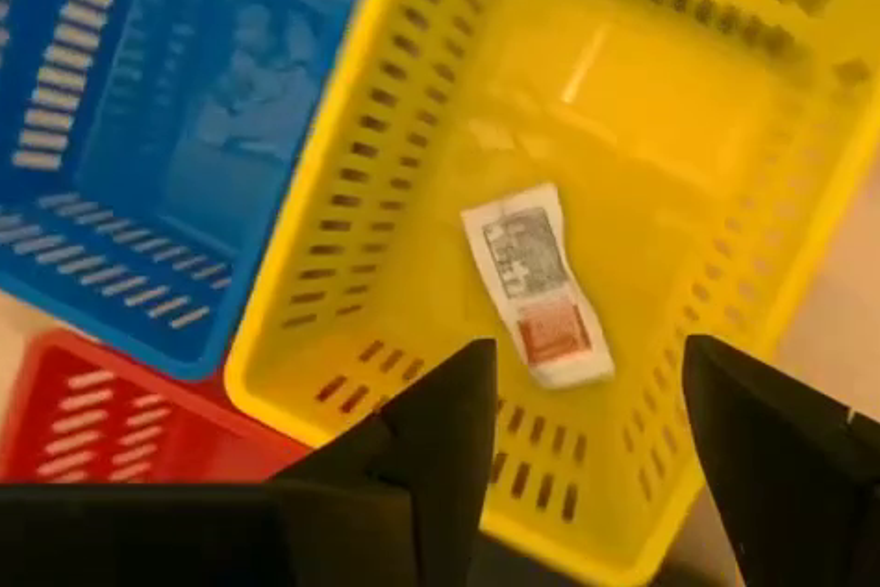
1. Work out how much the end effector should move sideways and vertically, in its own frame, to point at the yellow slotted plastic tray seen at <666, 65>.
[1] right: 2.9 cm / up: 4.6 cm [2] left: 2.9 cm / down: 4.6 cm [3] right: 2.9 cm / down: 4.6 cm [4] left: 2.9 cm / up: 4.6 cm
1
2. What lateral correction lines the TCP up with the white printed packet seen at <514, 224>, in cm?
left: 1.5 cm
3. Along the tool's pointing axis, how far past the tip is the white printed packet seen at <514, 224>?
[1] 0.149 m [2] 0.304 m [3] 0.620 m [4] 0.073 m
4
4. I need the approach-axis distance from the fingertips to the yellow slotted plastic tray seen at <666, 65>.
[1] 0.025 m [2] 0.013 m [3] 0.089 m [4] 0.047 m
3
